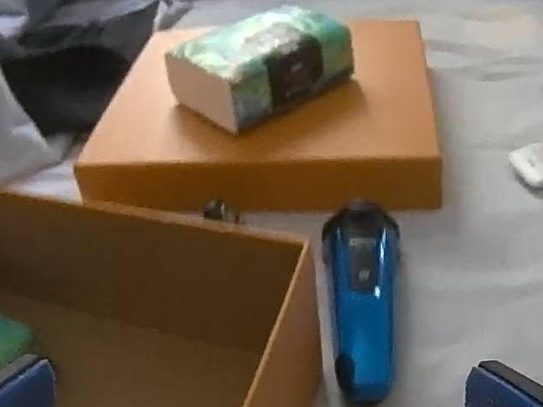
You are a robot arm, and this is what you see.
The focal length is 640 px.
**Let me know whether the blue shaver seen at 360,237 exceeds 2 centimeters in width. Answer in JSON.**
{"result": true}

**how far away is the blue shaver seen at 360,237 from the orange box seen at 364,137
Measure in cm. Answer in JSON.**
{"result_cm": 10.6}

